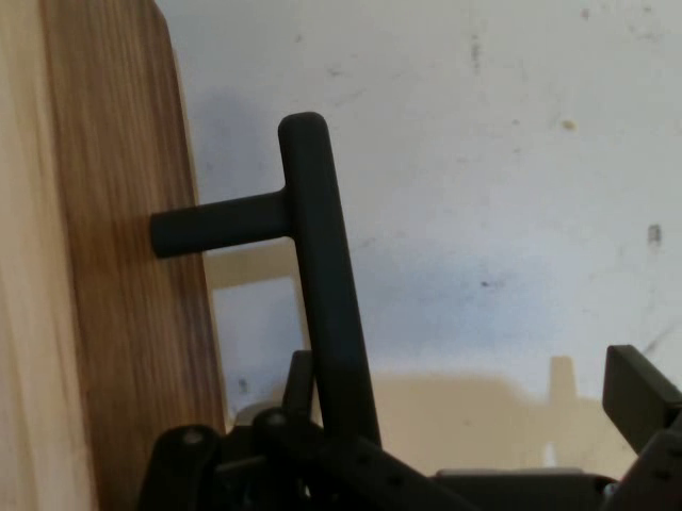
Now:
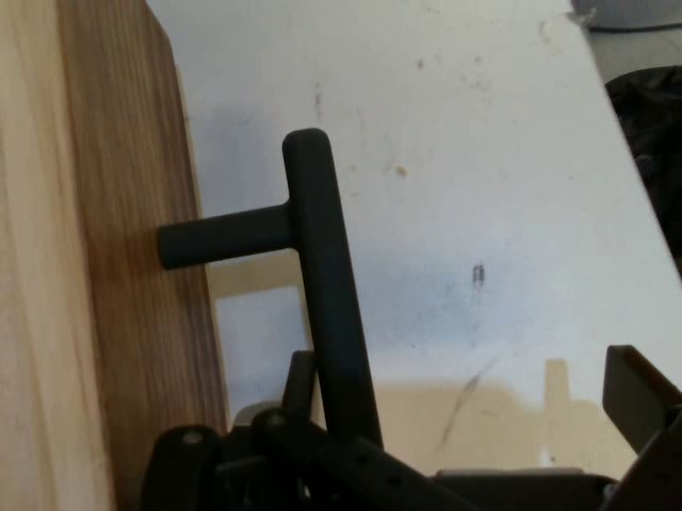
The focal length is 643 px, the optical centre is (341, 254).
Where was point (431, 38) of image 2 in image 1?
out of view
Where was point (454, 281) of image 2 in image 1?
[628, 240]
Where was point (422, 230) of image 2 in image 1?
[592, 186]
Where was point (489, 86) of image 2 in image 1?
[661, 36]
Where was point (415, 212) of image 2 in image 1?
[583, 167]
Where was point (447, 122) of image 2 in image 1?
[616, 74]
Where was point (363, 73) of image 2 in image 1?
[524, 23]
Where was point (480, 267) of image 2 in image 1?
[656, 225]
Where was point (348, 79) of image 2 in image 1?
[508, 29]
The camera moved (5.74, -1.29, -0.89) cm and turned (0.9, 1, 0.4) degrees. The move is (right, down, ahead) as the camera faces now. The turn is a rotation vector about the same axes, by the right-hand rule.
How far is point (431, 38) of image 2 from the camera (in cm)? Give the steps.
Same point in image 1: out of view, so can't triangulate
Estimated depth ≈ 26.6 cm
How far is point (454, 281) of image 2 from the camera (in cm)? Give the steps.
Same point in image 1: (628, 240)
Lens distortion: small
Without the rotation = (628, 240) rotated by (-0.9, -1, -0.4) degrees = (615, 248)
Shift in x = 615 - 454 = 161 px
Pixels from centre = 615 - 341 = 274 px
Depth = (focal length * move right - pixels from centre * move ahead) / shift = (643 * 5.74 - 274 * (-0.89)) / 161 = (3690.82 - (-243.86)) / 161 = 3934.68 / 161 = 24.4 cm
